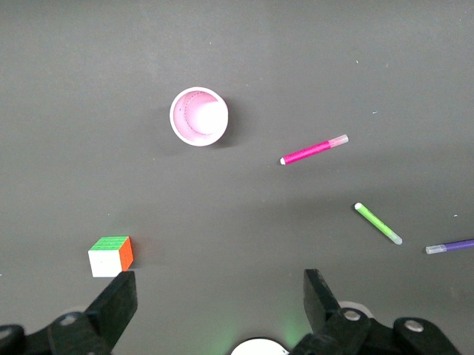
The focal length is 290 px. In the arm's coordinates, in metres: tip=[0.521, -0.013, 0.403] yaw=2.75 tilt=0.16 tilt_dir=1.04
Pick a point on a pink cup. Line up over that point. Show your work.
Pink cup: at (198, 111)
Where the gripper would land: (238, 160)
Offset right in the picture ≈ -0.073 m
Offset up in the picture ≈ 0.095 m
Picture right, in the arm's axes = (cos(yaw), sin(yaw)) = (cos(2.75), sin(2.75)) = (-0.924, 0.382)
Picture up, in the arm's axes = (-sin(yaw), cos(yaw)) = (-0.382, -0.924)
Move = offset right × picture right + offset up × picture up = -0.073 × (-0.924, 0.382) + 0.095 × (-0.382, -0.924) = (0.031, -0.116) m
Goal = tip + move = (0.521, -0.013) + (0.031, -0.116) = (0.552, -0.129) m
Length of the move = √(0.031² + (-0.116)²) = 0.120 m
Lined up already (within 0.02 m)? 0.120 ≥ 0.02, so no
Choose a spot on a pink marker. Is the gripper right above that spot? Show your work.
Pink marker: at (331, 143)
Where the gripper would land: (238, 160)
Offset right in the picture ≈ 0.178 m
Offset up in the picture ≈ 0.029 m
Picture right, in the arm's axes = (cos(yaw), sin(yaw)) = (cos(2.75), sin(2.75)) = (-0.924, 0.382)
Picture up, in the arm's axes = (-sin(yaw), cos(yaw)) = (-0.382, -0.924)
Move = offset right × picture right + offset up × picture up = 0.178 × (-0.924, 0.382) + 0.029 × (-0.382, -0.924) = (-0.176, 0.041) m
Goal = tip + move = (0.521, -0.013) + (-0.176, 0.041) = (0.345, 0.028) m
Length of the move = √((-0.176)² + 0.041²) = 0.181 m
Lined up (within 0.02 m)? 0.181 ≥ 0.02, so no
